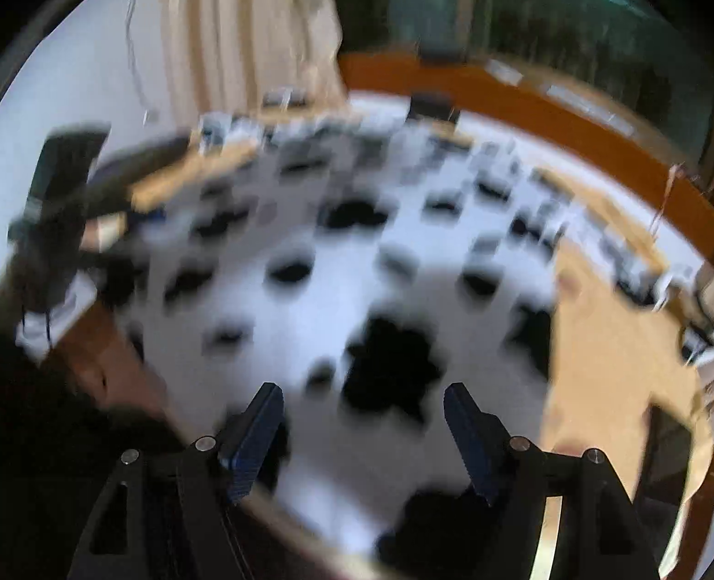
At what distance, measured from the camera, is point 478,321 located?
7.44 inches

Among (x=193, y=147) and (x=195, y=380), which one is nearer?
(x=195, y=380)

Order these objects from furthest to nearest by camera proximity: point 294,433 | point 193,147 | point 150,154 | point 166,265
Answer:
point 193,147 → point 150,154 → point 166,265 → point 294,433

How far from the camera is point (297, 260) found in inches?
9.07

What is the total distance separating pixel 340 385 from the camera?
0.160 meters

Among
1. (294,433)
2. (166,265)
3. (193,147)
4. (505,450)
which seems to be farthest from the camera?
(193,147)

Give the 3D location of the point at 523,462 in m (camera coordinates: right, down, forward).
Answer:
(0.046, 0.046, 0.057)

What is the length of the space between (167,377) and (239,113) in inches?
40.67

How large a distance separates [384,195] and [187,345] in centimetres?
24.8

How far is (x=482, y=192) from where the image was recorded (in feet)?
1.070

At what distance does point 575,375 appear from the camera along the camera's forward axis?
16.1 centimetres

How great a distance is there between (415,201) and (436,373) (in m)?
0.199

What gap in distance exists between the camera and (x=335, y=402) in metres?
0.152

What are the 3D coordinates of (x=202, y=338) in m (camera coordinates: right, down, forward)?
(-0.111, 0.033, 0.179)

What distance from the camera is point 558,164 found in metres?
0.482

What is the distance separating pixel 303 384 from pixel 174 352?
0.329ft

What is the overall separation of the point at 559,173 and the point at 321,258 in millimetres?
579

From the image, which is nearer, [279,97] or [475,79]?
[475,79]

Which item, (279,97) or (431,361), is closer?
(431,361)

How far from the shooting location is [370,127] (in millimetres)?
509

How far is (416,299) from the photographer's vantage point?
203 millimetres

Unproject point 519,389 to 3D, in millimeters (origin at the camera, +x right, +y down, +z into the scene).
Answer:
(105, 63, 152)

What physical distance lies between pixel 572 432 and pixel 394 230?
224 mm
